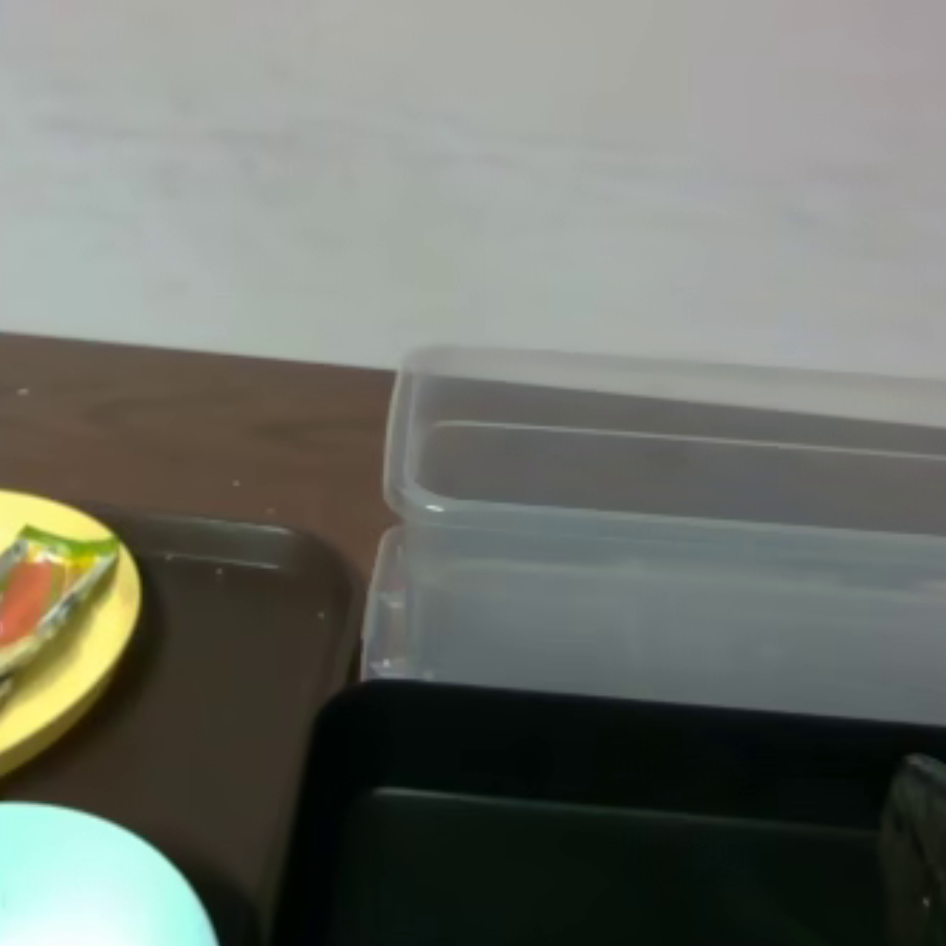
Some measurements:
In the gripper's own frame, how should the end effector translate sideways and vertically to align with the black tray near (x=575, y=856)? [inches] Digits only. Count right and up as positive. [2.1, -5.9]
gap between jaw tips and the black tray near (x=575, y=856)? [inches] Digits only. 8.5
